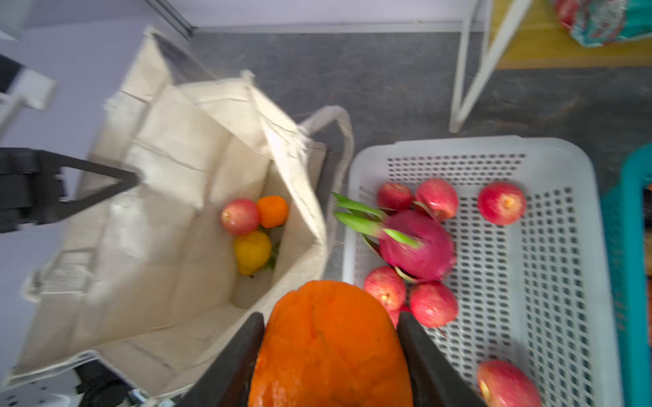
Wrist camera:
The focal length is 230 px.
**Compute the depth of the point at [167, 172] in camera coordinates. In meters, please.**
The camera is 0.309 meters from the point at [167, 172].

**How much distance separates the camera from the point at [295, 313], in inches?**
Close to 3.3 inches.

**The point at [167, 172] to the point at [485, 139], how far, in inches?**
That's roughly 16.2 inches.

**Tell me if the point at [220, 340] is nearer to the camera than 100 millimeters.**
No

